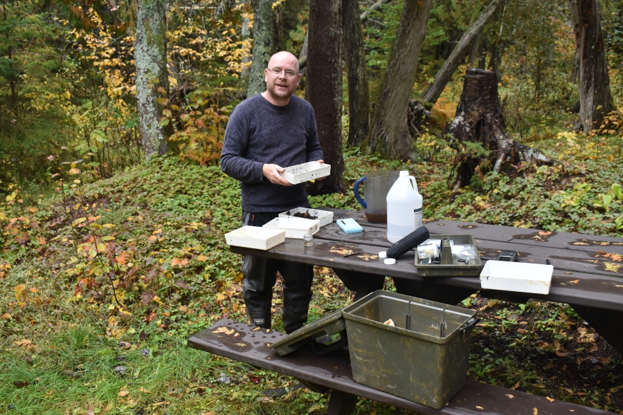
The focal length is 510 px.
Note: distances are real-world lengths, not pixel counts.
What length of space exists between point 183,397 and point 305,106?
220cm

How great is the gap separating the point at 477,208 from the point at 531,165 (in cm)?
87

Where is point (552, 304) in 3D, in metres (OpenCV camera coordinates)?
(2.00, 0.81, 4.23)

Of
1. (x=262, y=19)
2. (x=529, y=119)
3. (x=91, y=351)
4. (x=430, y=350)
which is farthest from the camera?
(x=529, y=119)

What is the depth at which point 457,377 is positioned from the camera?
2258mm

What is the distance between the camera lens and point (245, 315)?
4.50 m

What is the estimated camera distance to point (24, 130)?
358 inches

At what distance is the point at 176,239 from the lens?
19.1 feet

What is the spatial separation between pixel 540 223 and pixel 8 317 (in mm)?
5103

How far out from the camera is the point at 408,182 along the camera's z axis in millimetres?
2867

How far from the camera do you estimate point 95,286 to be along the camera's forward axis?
16.0 feet

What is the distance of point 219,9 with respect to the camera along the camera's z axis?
10.5 meters

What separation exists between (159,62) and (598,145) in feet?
25.1

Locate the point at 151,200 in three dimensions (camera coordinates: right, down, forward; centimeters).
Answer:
(-229, -10, 732)

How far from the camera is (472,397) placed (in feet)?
7.49

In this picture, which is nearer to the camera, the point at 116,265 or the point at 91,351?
the point at 91,351

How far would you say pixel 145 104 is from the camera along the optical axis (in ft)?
30.4

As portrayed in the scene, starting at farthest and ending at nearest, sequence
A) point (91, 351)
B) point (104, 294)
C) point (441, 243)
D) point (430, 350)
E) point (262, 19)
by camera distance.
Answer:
point (262, 19)
point (104, 294)
point (91, 351)
point (441, 243)
point (430, 350)

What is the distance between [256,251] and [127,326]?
1.93 m

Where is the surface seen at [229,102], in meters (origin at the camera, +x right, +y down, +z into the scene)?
(-1.84, -2.37, 11.44)

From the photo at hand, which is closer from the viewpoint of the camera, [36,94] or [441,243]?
[441,243]

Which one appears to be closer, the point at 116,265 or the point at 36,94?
the point at 116,265

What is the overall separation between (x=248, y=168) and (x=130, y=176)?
5810mm
